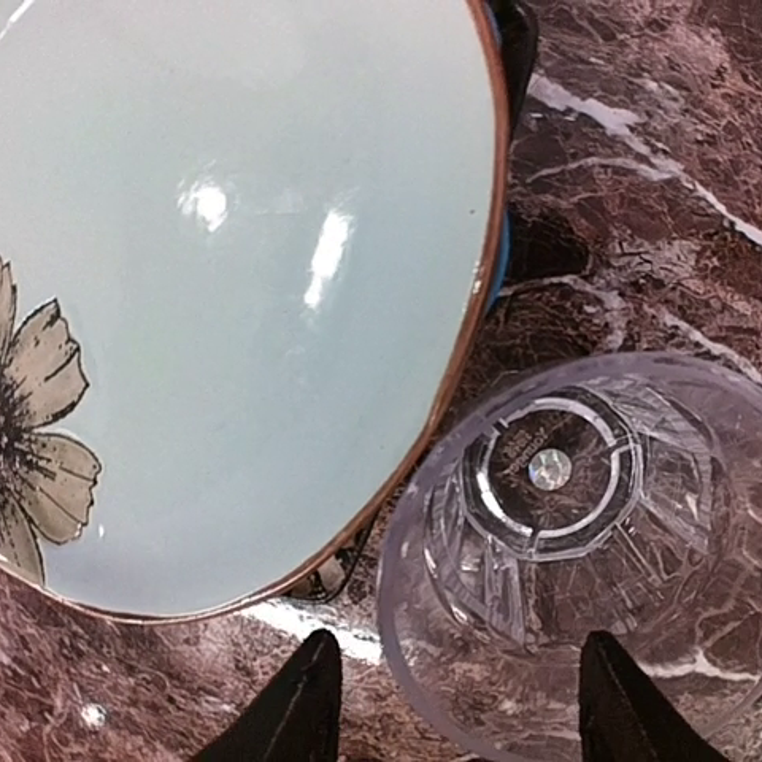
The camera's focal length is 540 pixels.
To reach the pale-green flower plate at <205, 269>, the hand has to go left.
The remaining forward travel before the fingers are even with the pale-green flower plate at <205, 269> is 0.04 m.
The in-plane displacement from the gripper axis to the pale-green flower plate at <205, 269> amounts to 0.05 m left and 0.06 m up.
